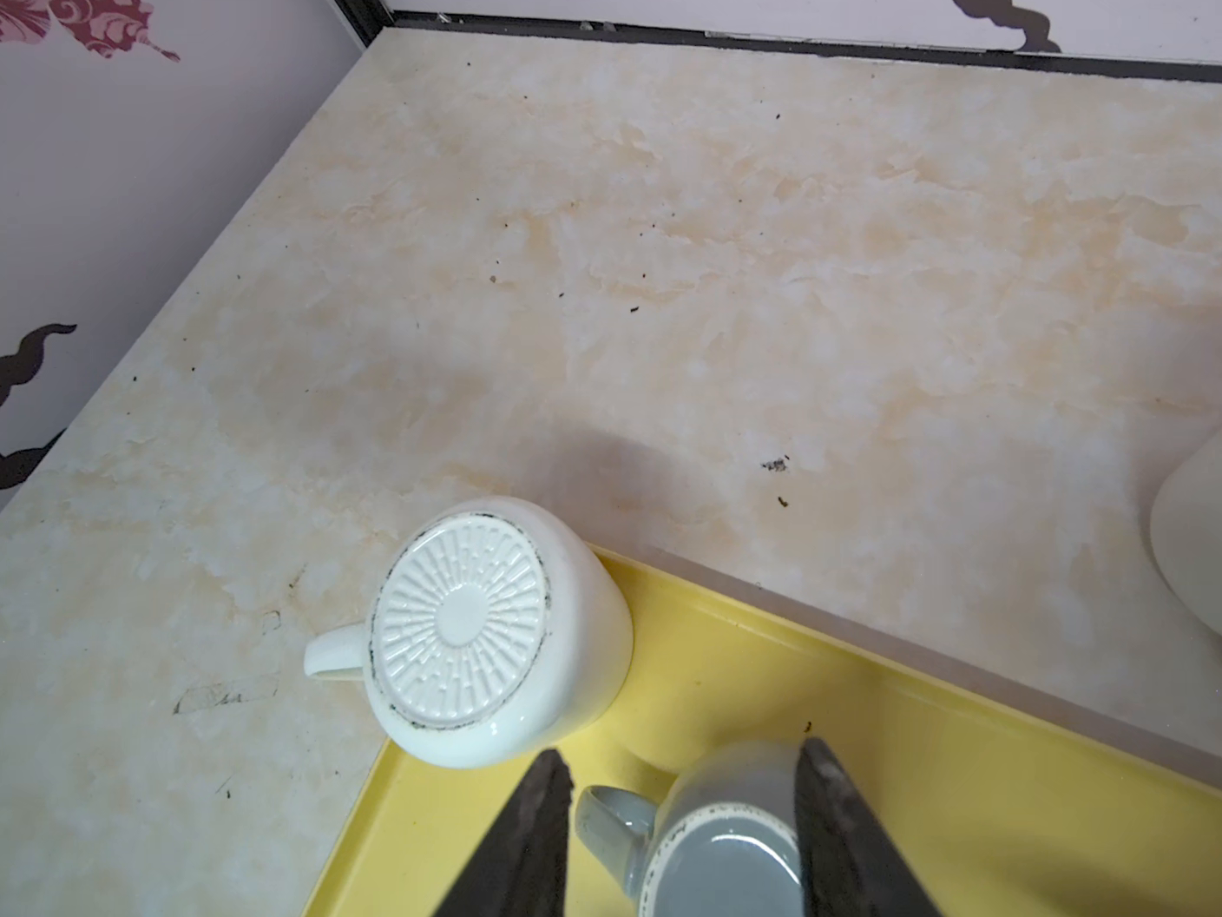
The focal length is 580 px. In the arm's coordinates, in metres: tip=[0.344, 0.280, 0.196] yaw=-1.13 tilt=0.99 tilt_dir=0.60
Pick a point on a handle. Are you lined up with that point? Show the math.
Handle: pixel (611, 816)
Going straight down, the gripper lands at: (752, 785)
Offset right in the picture ≈ -0.055 m
Offset up in the picture ≈ -0.008 m
Picture right, in the arm's axes = (cos(yaw), sin(yaw)) = (cos(-1.13), sin(-1.13)) = (0.427, -0.904)
Picture up, in the arm's axes = (-sin(yaw), cos(yaw)) = (0.904, 0.427)
Move = offset right × picture right + offset up × picture up = -0.055 × (0.427, -0.904) + (-0.008) × (0.904, 0.427) = (-0.031, 0.046) m
Goal = tip + move = (0.344, 0.280) + (-0.031, 0.046) = (0.313, 0.326) m
Distance to move = √((-0.031)² + 0.046²) = 0.055 m
Lined up (within 0.02 m)? 0.055 ≥ 0.02, so no
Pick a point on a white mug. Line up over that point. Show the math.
White mug: pixel (489, 649)
Going straight down, the gripper lands at: (752, 785)
Offset right in the picture ≈ -0.093 m
Offset up in the picture ≈ 0.040 m
Picture right, in the arm's axes = (cos(yaw), sin(yaw)) = (cos(-1.13), sin(-1.13)) = (0.427, -0.904)
Picture up, in the arm's axes = (-sin(yaw), cos(yaw)) = (0.904, 0.427)
Move = offset right × picture right + offset up × picture up = -0.093 × (0.427, -0.904) + 0.040 × (0.904, 0.427) = (-0.004, 0.101) m
Goal = tip + move = (0.344, 0.280) + (-0.004, 0.101) = (0.340, 0.381) m
Distance to move = √((-0.004)² + 0.101²) = 0.101 m
Lined up before moving (within 0.02 m)? 0.101 ≥ 0.02, so no
